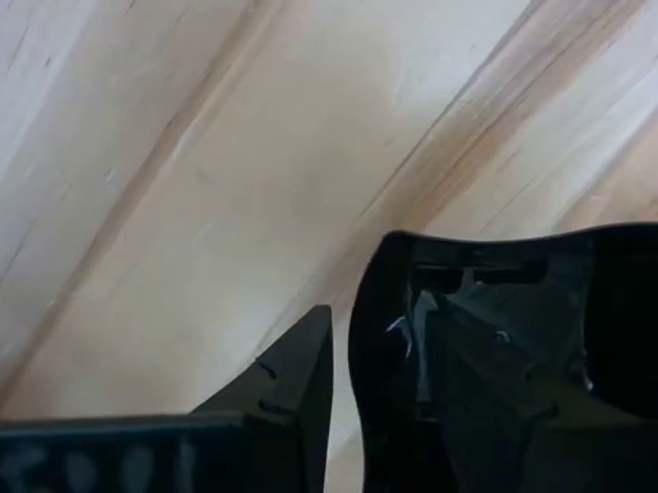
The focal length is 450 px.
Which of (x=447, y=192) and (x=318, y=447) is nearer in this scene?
(x=318, y=447)

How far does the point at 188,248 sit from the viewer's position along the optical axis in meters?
0.13

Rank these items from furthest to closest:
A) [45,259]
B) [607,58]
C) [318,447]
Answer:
[45,259], [607,58], [318,447]

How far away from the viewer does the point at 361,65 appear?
0.11m

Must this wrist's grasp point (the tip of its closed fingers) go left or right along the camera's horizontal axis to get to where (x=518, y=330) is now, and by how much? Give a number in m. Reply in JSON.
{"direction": "right", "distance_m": 0.041}

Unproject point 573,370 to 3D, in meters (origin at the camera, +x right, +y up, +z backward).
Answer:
(0.073, -0.037, -0.128)

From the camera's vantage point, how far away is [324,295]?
0.13 metres

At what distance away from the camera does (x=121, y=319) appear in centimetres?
13.8

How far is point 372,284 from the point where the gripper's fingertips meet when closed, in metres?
0.02

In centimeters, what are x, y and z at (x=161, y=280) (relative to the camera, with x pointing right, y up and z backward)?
(-5.0, -1.0, -13.4)

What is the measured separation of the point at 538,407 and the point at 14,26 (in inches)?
5.72

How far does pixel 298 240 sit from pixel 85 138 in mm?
64

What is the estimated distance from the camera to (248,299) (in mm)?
134

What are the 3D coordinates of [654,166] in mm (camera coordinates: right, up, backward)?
(88, 22, -116)

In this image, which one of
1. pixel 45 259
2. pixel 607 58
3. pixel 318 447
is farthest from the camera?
pixel 45 259

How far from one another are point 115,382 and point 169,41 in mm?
105

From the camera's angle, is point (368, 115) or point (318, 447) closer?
point (318, 447)

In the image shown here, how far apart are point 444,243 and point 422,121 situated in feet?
0.11

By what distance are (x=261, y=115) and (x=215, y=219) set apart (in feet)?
0.10

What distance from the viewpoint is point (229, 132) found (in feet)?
0.39

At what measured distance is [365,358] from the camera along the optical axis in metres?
0.13

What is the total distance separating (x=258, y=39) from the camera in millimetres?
113

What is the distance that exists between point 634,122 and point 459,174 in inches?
1.85

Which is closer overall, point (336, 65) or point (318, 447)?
point (318, 447)

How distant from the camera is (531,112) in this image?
0.376 feet

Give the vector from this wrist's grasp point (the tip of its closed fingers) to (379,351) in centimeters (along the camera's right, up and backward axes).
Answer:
(0.1, -1.1, -2.2)

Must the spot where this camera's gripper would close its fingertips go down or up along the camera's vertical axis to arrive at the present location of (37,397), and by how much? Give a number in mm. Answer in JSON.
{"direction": "down", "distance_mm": 30}
